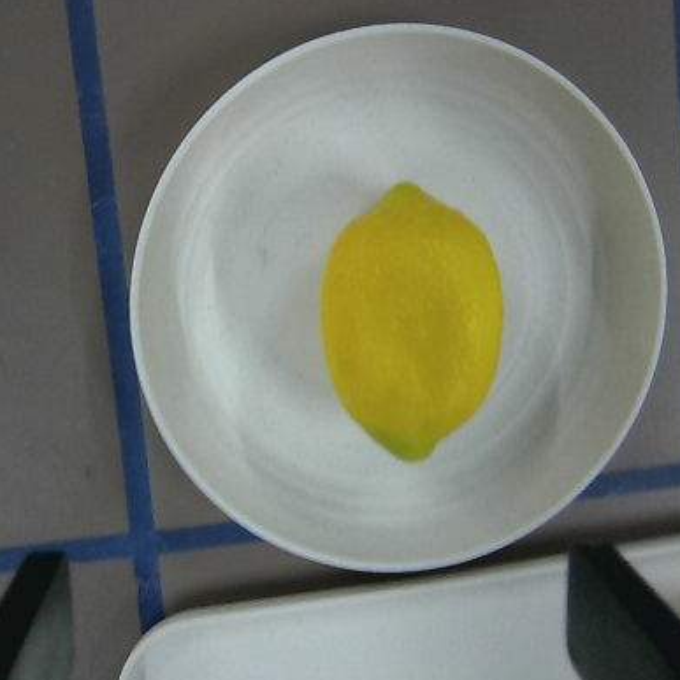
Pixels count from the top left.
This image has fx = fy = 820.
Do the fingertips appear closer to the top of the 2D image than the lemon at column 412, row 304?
No.
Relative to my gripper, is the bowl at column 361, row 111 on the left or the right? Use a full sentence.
Relative to the gripper, the bowl is on the right.
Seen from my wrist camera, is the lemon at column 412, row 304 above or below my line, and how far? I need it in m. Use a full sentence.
Seen from the wrist camera, the lemon at column 412, row 304 sits off the gripper axis vertically, at 0.035 m up.
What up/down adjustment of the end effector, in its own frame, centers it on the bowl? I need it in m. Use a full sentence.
On the wrist cam picture, the bowl is away from where the fingers aim, vertically, by 0.101 m up.
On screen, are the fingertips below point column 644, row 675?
No.
